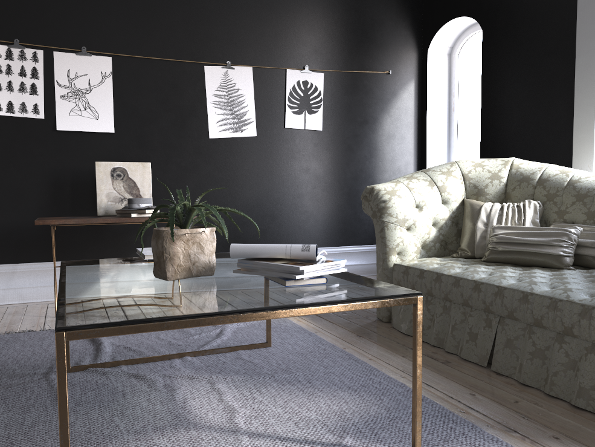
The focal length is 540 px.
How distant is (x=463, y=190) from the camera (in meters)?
3.84

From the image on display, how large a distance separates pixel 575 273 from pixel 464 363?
2.67 feet

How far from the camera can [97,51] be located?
4587 millimetres

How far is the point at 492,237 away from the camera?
3306mm

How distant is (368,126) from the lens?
5.66m

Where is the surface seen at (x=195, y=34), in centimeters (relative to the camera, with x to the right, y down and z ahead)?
(-93, -171, 490)

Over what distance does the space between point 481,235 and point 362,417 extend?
1816 millimetres

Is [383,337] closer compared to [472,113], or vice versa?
[383,337]

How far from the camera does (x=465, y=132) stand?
578cm

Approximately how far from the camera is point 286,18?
5244mm

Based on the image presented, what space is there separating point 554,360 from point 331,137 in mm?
3580

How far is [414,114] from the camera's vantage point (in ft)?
19.3

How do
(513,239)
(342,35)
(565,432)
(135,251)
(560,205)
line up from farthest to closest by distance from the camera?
(342,35)
(135,251)
(560,205)
(513,239)
(565,432)

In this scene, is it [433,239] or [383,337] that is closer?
[383,337]

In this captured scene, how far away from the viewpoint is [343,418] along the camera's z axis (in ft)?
6.87

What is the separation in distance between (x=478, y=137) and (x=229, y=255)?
374cm

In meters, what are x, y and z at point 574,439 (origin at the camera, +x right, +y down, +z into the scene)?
(1.00, 0.78, 1.92)

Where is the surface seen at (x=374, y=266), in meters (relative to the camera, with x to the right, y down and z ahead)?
(0.83, 0.46, 5.74)

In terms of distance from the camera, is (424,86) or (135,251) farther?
(424,86)

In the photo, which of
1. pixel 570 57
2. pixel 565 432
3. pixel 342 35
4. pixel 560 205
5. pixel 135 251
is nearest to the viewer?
pixel 565 432

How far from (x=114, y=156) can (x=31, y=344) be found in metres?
1.99

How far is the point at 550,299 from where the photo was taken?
2397mm

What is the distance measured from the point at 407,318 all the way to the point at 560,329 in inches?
44.4
